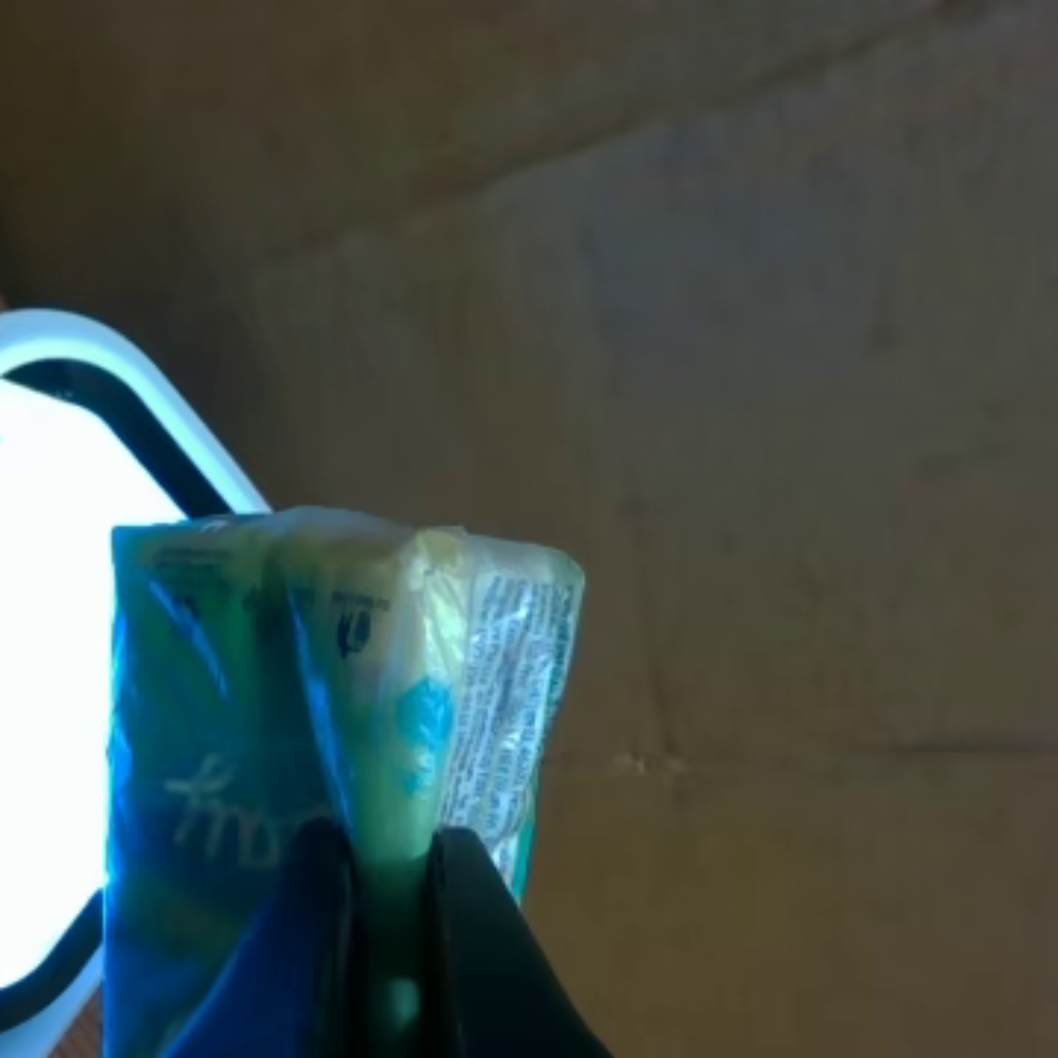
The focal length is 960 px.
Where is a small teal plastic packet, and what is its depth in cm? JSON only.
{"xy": [345, 645], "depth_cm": 8.7}
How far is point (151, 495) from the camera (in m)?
0.15
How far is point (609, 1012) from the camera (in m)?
0.29
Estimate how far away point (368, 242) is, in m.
0.20
